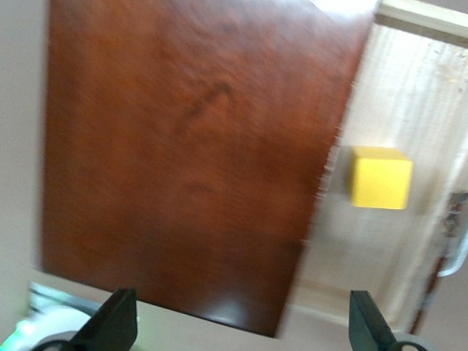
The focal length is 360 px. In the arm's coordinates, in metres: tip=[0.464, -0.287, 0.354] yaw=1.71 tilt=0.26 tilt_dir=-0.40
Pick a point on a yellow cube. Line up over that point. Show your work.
Yellow cube: at (382, 171)
Going straight down, the gripper lands at: (277, 182)
Gap right in the picture ≈ 0.093 m
Gap up in the picture ≈ -0.001 m
Picture right, in the arm's axes = (cos(yaw), sin(yaw)) = (cos(1.71), sin(1.71)) = (-0.139, 0.990)
Picture up, in the arm's axes = (-sin(yaw), cos(yaw)) = (-0.990, -0.139)
Move = gap right · picture right + gap up · picture up = 0.093 · (-0.139, 0.990) + (-0.001) · (-0.990, -0.139) = (-0.012, 0.092) m
Goal = tip + move = (0.464, -0.287) + (-0.012, 0.092) = (0.452, -0.195) m
Distance to move = √((-0.012)² + 0.092²) = 0.093 m
Lined up already (within 0.02 m)? 0.093 ≥ 0.02, so no
